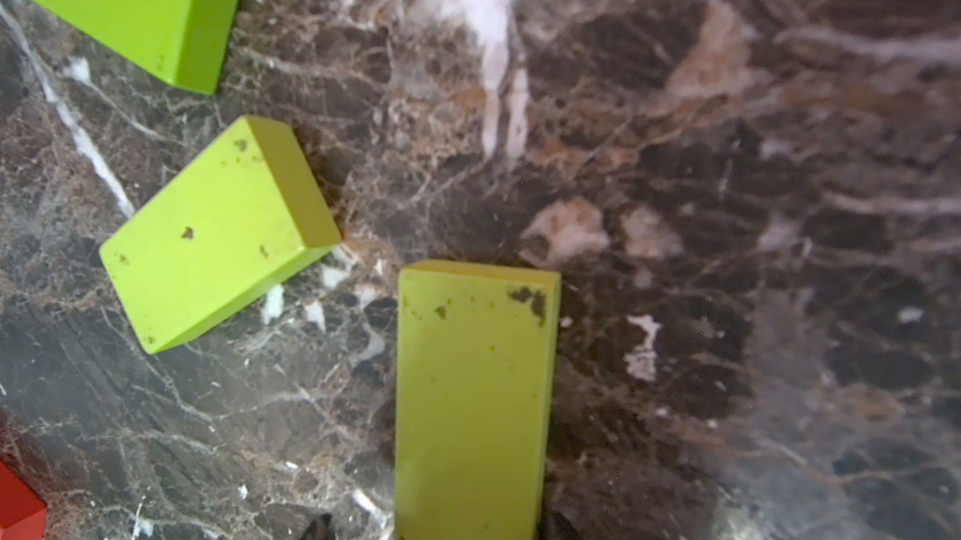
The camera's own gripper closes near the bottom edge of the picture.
how far r the fingers from the lime green block at pixel (472, 424)
(Unit: centimeters) The straight-line distance between the gripper tips and the lime green block at pixel (472, 424) is 2.8 cm.
